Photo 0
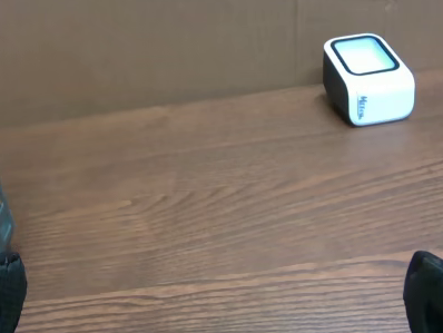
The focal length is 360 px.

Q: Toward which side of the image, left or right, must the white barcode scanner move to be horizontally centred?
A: Left.
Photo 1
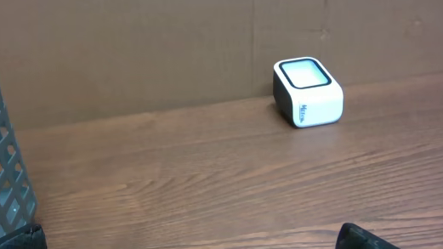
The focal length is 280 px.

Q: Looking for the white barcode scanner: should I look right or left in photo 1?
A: Right.
